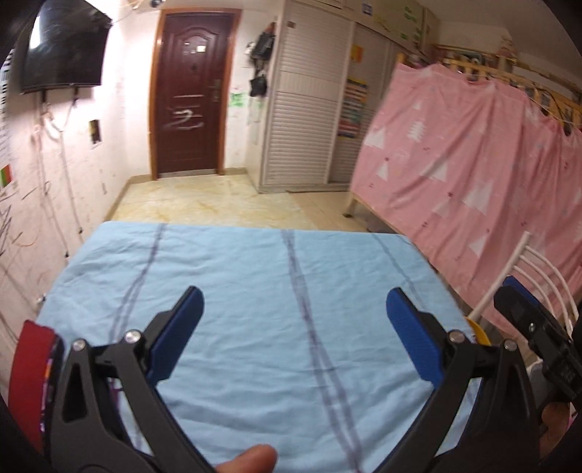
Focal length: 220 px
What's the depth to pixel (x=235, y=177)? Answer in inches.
99.6 inches
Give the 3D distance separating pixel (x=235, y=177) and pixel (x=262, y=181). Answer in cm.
52.2 centimetres
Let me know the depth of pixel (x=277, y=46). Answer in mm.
1446 millimetres
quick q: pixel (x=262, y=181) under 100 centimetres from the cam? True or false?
false
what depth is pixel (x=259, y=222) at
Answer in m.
1.799 metres
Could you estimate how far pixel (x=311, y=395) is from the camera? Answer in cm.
15.4 centimetres
